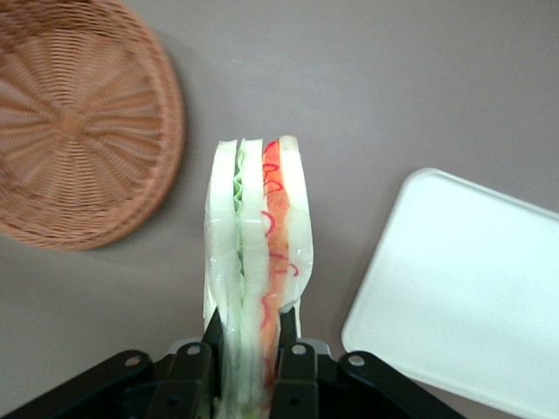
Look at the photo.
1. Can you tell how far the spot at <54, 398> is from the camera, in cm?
9.2 centimeters.
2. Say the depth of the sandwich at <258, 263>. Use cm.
14.5 centimeters.
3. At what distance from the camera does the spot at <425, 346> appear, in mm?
450 millimeters.
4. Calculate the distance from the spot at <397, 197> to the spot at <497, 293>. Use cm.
18.4 centimeters.
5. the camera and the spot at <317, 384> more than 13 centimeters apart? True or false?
False.
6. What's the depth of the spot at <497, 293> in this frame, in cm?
43.6 centimeters.
